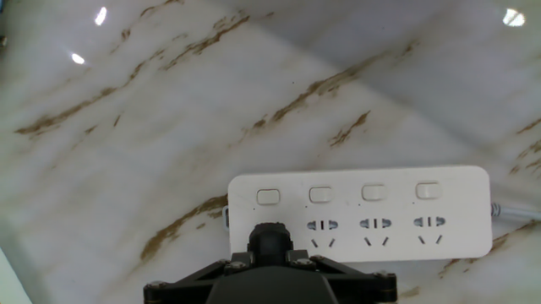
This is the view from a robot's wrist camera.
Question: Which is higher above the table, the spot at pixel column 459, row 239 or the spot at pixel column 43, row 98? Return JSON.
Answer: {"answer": "spot at pixel column 459, row 239"}

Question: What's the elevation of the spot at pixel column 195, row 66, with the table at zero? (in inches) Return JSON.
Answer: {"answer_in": 0.0}

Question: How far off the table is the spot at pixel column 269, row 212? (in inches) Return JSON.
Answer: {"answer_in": 2.9}

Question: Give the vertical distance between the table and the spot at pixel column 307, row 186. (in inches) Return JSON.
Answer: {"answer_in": 2.8}

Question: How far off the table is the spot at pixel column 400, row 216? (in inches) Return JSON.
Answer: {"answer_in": 2.9}

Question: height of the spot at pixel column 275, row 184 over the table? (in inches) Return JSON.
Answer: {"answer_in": 2.8}

